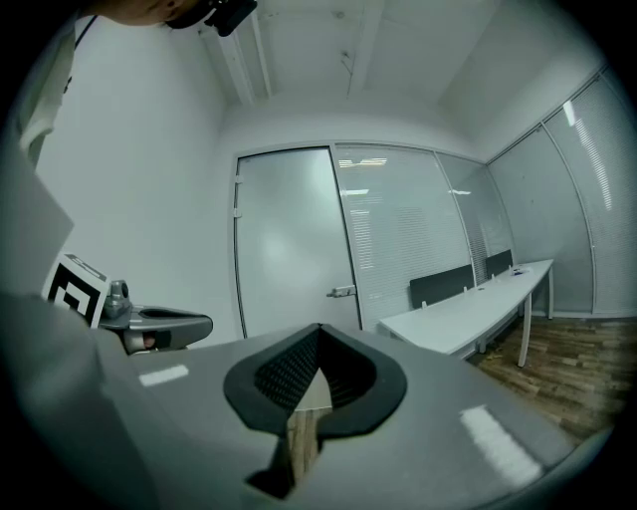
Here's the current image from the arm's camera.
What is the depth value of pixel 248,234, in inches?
43.5
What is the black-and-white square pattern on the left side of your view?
A printed fiducial marker
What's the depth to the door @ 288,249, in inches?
43.2
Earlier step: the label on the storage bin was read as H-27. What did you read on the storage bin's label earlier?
The storage bin's label read H-27.
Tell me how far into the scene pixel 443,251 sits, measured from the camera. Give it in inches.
44.4
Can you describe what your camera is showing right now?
A fisheye view of a pale office room shows a black-edged gripper over a grey surface, with a frosted door, glass partitions and a long white desk beyond.
